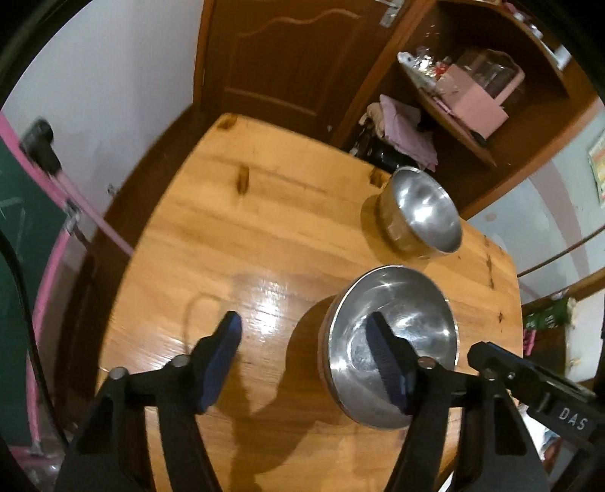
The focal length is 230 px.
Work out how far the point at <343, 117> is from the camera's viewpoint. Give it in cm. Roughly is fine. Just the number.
107
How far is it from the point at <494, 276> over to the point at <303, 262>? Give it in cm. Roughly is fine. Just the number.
37
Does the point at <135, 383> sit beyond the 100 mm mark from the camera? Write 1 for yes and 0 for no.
0
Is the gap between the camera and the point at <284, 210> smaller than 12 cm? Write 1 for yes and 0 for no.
0
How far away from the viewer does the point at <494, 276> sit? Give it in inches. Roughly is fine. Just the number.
13
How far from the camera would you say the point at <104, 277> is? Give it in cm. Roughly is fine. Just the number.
68
